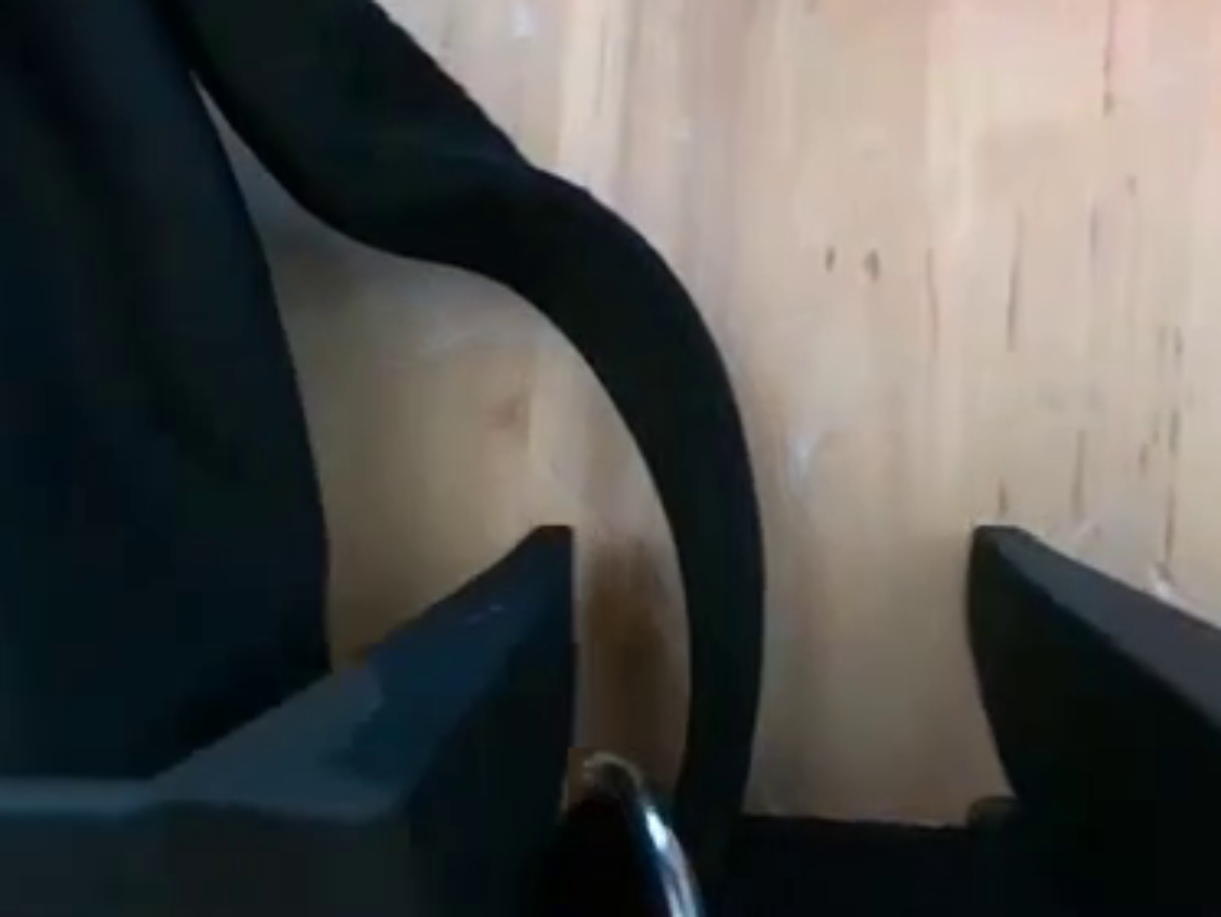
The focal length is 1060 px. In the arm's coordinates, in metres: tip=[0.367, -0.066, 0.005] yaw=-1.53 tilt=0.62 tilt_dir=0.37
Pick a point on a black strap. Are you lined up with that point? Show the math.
Black strap: pixel (373, 138)
Spot straight below the gripper: (754, 588)
Offset right in the picture ~ -0.042 m
Offset up in the picture ~ 0.052 m
Picture right, in the arm's axes = (cos(yaw), sin(yaw)) = (cos(-1.53), sin(-1.53)) = (0.041, -0.999)
Picture up, in the arm's axes = (-sin(yaw), cos(yaw)) = (0.999, 0.041)
Move = offset right * picture right + offset up * picture up = -0.042 * (0.041, -0.999) + 0.052 * (0.999, 0.041) = (0.050, 0.044) m
Goal = tip + move = (0.367, -0.066) + (0.050, 0.044) = (0.417, -0.022) m
Length of the move = sqrt(0.050**2 + 0.044**2) = 0.067 m
Lined up (within 0.02 m)? 0.067 >= 0.02, so no
